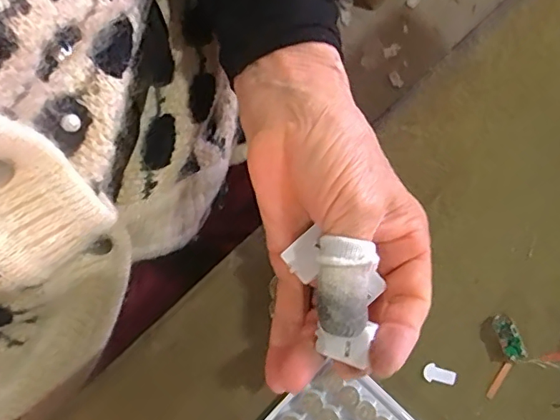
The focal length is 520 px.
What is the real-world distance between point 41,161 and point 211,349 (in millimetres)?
131

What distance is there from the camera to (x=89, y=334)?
342 millimetres

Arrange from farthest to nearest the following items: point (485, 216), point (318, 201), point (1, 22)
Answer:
point (485, 216) → point (318, 201) → point (1, 22)

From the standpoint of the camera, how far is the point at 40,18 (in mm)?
187

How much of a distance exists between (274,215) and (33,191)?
10.2 cm

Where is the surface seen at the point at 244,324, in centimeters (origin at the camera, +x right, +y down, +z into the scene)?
(-1.9, 6.3, 28.6)

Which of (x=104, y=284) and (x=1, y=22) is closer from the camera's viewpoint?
(x=1, y=22)

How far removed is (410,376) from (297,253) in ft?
0.318

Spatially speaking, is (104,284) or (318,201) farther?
(104,284)

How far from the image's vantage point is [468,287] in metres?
0.282

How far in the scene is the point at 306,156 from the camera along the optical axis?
0.230 metres

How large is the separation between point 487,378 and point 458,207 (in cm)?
9.5

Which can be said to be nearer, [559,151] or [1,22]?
[1,22]

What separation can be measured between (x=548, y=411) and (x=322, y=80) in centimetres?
21.1

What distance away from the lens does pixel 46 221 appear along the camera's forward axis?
0.226 meters

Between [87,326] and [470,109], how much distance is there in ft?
0.893

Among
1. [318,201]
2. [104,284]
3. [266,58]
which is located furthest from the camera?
[104,284]

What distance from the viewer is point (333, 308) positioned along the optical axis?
0.718ft

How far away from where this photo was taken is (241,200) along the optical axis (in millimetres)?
380

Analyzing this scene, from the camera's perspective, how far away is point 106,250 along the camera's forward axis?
311 mm

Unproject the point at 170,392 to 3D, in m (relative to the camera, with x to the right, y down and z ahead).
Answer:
(-0.058, 0.098, 0.279)

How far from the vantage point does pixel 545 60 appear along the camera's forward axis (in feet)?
0.991

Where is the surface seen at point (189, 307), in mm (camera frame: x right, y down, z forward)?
(-50, 54, 290)
